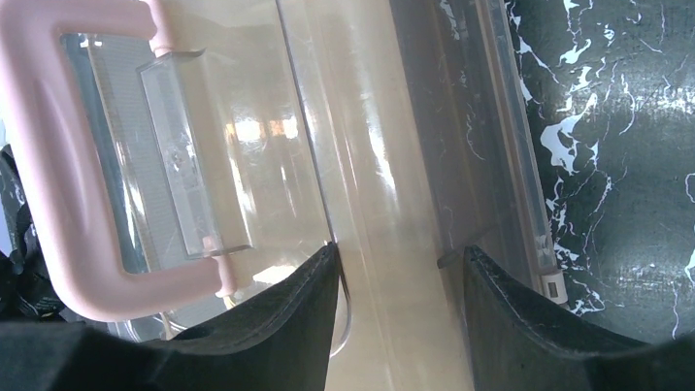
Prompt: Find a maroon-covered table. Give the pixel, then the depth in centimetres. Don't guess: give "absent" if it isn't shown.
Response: absent

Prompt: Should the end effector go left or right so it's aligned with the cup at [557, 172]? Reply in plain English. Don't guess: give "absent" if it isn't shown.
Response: absent

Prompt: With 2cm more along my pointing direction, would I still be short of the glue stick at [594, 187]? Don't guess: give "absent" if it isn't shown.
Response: absent

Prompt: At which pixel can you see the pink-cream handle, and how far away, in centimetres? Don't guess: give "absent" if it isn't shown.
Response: [33, 156], 15.3cm

